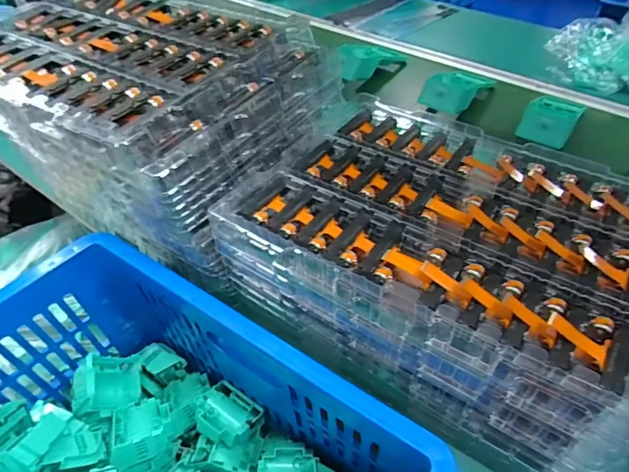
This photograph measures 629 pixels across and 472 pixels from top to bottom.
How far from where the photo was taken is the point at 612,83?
0.869 meters

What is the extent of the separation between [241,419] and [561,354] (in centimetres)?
39.7

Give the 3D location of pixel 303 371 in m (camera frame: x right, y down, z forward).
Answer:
(-0.009, 0.129, 0.388)

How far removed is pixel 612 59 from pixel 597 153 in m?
0.194

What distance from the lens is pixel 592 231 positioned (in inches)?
14.40

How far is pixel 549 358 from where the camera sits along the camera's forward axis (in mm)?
270

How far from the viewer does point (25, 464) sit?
0.430m

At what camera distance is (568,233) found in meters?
0.365

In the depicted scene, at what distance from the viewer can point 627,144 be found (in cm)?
86.5

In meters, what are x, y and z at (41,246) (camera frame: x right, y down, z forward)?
(-0.501, 0.025, 0.830)

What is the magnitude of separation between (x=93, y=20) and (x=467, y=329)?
59.5 centimetres

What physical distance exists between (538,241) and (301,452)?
0.364 meters

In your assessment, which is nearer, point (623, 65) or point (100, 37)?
point (100, 37)

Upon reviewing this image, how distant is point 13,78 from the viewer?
1.612 ft

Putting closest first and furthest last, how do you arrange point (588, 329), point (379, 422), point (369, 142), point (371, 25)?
point (588, 329) → point (379, 422) → point (369, 142) → point (371, 25)

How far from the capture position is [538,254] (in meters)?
0.349

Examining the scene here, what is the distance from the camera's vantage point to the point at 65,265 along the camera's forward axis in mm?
505

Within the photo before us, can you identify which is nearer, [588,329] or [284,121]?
[588,329]

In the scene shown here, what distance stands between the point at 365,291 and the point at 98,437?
38.6 centimetres

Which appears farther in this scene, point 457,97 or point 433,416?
point 457,97

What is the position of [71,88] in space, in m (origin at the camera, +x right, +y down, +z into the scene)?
(-0.242, -0.146, 0.467)

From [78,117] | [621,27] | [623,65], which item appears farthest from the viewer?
[621,27]

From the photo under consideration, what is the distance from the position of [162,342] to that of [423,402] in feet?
1.394
